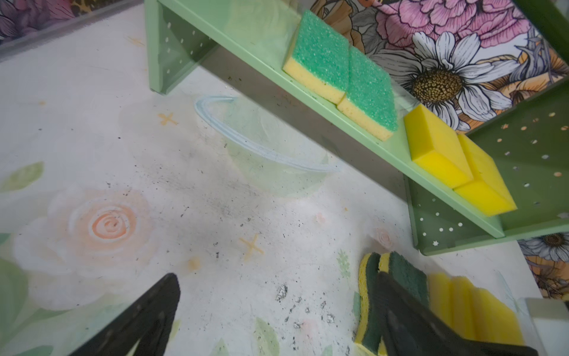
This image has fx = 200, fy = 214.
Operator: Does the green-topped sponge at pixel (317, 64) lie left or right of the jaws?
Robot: right
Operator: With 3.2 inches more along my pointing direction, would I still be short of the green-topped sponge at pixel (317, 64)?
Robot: yes
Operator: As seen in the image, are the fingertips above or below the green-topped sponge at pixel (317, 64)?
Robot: below
